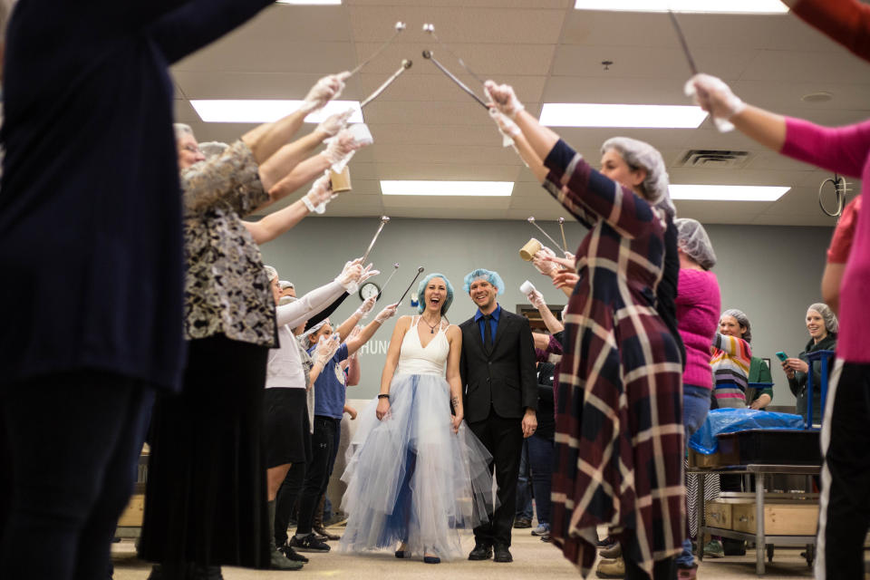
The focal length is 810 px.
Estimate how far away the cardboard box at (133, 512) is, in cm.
392.6
